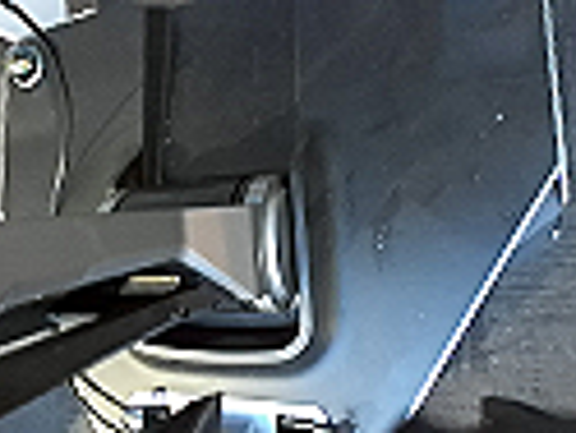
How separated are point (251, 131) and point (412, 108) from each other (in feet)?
0.586

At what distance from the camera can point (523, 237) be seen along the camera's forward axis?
35.6cm

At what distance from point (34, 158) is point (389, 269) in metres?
0.467

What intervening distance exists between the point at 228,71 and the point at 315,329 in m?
0.317

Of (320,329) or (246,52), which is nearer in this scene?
(320,329)

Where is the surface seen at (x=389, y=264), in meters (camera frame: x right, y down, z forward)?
(0.096, 0.046, 0.381)

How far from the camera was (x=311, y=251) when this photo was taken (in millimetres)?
401

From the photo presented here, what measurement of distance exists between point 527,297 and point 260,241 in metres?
0.491

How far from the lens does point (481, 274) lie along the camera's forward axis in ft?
1.172

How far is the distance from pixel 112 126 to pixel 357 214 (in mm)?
315

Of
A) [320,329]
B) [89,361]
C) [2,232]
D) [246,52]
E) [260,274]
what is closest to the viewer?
[2,232]

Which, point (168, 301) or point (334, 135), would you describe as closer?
point (168, 301)

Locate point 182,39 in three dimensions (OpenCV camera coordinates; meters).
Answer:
(-0.136, -0.228, 0.516)

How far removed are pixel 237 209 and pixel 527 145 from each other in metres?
0.261

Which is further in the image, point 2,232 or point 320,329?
point 320,329

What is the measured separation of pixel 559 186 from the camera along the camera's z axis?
1.148ft

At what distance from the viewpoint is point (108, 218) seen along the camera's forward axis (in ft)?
0.631

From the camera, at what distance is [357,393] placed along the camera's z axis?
1.250 feet

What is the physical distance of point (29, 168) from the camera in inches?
20.58

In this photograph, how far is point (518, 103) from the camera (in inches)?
14.12

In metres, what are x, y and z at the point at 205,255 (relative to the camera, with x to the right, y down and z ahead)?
(-0.056, 0.026, 0.269)

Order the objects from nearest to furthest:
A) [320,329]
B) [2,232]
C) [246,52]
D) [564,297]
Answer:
1. [2,232]
2. [320,329]
3. [246,52]
4. [564,297]

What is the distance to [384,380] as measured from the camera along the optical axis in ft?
1.229
